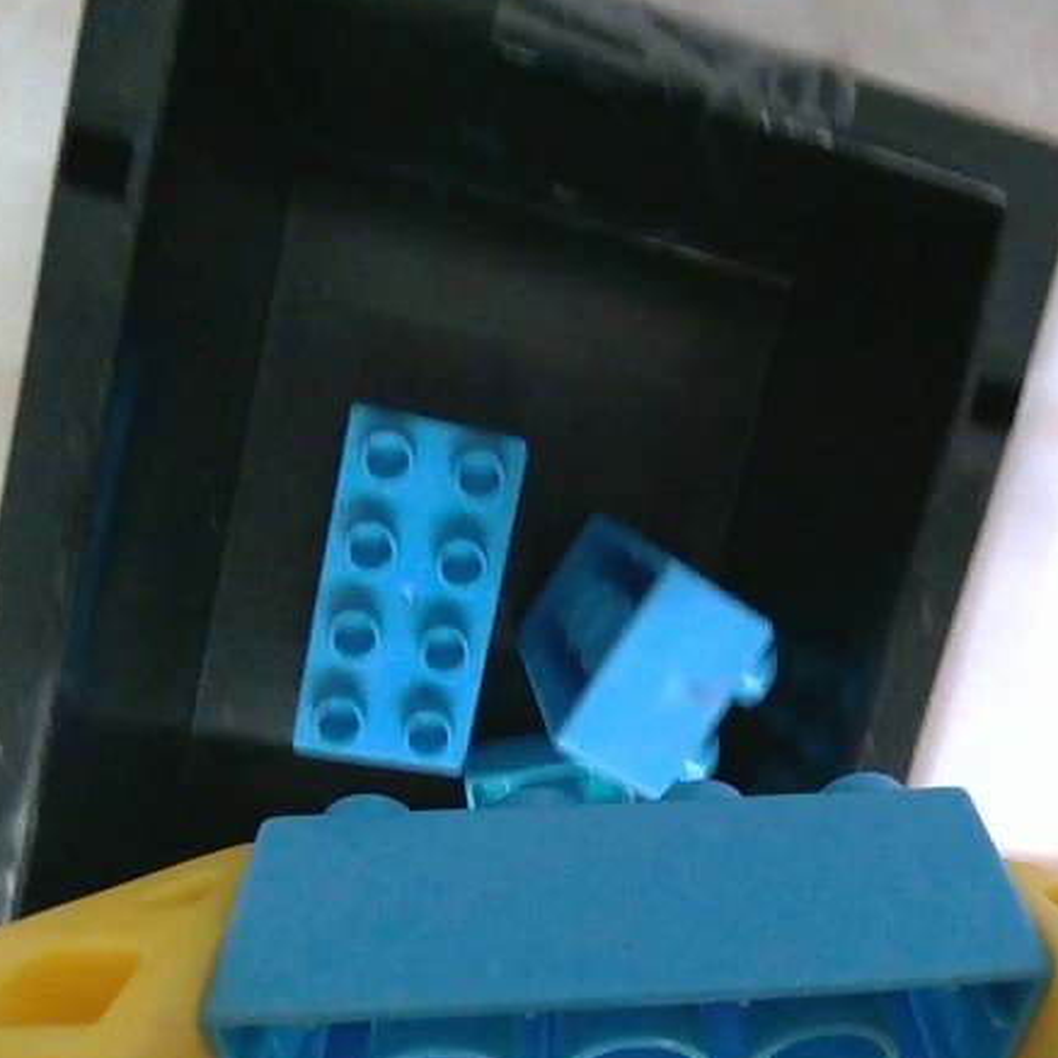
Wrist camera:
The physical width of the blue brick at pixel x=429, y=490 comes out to 31 mm.
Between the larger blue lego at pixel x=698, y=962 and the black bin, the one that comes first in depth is the larger blue lego.
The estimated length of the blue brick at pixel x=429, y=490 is 61 mm.
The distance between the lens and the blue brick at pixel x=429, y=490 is 166 mm.
